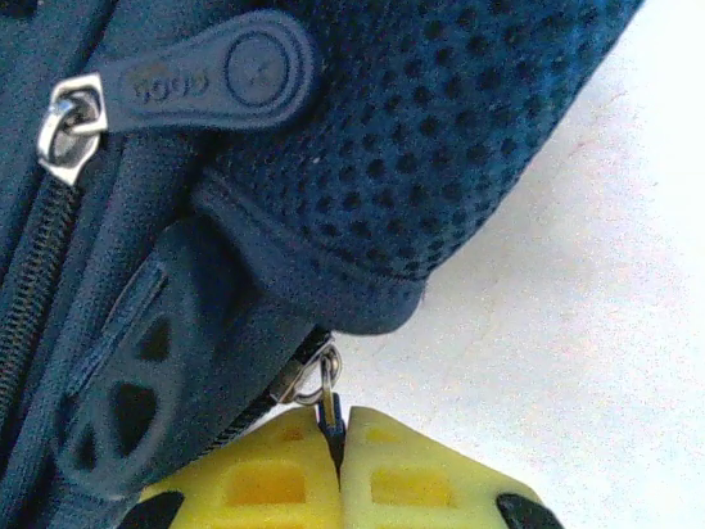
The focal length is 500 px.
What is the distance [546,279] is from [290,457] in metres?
0.08

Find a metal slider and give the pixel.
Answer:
(308, 372)

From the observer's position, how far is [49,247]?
7.3 cm

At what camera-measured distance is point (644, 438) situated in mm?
126

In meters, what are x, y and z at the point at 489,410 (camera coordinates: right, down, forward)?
(0.036, 0.038, 0.134)

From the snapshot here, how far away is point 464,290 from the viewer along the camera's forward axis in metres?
0.13

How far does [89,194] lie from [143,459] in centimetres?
3.8

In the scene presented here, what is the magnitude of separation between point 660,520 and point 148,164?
0.472ft

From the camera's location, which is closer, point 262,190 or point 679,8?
point 262,190

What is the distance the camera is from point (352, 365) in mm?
141

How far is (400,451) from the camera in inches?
2.96

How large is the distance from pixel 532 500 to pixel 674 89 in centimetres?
9.5

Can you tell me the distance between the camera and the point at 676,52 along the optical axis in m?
0.11

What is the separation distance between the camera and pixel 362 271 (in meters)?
0.06

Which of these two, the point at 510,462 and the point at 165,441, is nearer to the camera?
the point at 165,441

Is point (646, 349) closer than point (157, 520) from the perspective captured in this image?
No

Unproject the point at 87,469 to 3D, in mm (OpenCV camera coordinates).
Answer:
(-33, 25, 61)

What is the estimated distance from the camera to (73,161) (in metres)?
0.07
